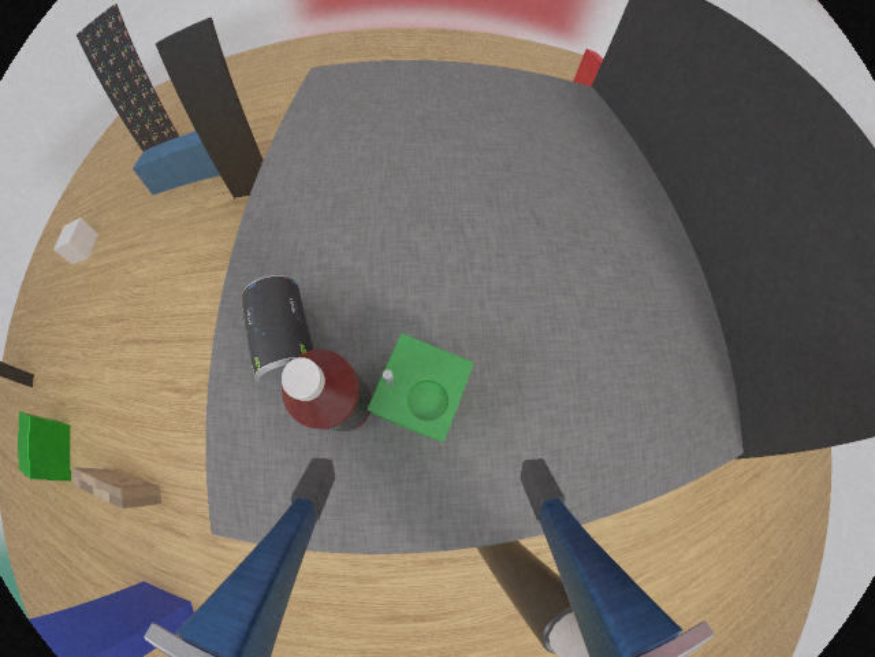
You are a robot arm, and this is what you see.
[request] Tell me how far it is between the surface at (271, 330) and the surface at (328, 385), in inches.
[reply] 4.6 inches
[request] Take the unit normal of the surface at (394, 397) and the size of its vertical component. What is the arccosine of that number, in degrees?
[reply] 0 deg
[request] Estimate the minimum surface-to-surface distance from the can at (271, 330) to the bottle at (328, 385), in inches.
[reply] 0.4 inches
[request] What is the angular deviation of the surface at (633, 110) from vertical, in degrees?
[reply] 0 deg
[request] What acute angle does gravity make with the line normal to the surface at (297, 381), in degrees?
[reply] 0 deg
